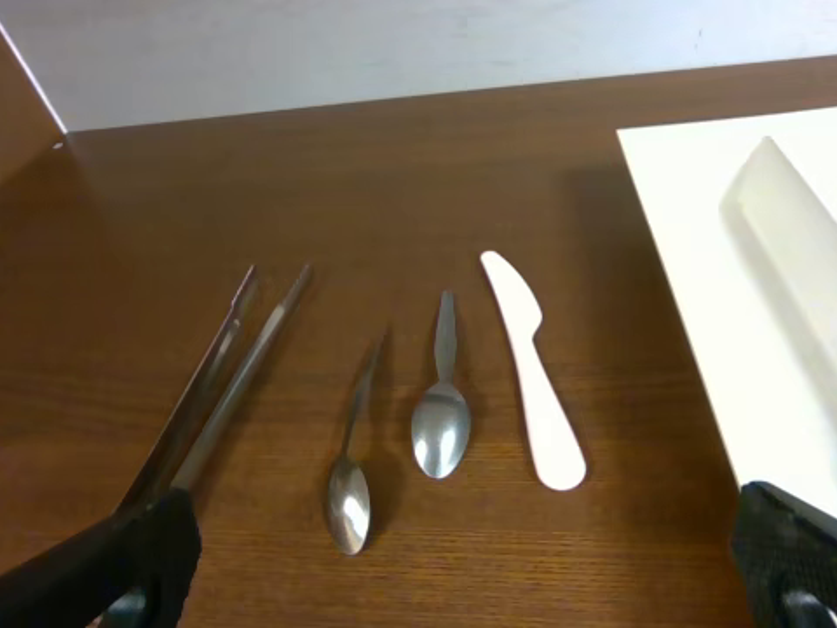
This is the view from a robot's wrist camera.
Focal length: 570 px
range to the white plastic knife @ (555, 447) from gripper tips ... 17.6 centimeters.
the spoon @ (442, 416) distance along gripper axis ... 15.2 centimeters.
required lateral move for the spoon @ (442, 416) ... Left.
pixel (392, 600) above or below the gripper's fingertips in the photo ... Below.
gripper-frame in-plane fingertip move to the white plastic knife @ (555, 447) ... Right: 4.1 centimeters; down: 9.9 centimeters.
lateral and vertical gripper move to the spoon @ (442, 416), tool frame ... Left: 1.3 centimeters; down: 9.0 centimeters.
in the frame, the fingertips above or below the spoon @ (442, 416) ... Below.
